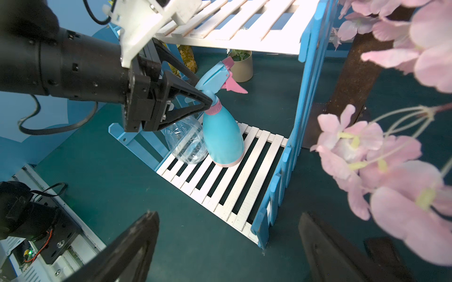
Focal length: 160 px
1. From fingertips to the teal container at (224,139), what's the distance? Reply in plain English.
Measured at the fingertips, my distance to the teal container at (224,139) is 8.6 in.
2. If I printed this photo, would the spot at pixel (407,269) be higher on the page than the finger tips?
No.
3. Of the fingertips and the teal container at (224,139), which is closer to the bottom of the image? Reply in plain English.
The fingertips are closer to the bottom edge than the teal container at (224,139).
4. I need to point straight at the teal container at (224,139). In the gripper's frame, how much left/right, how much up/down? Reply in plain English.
To center the teal container at (224,139) on the tool axis, the gripper moves 0.1 in left and 2.1 in down.
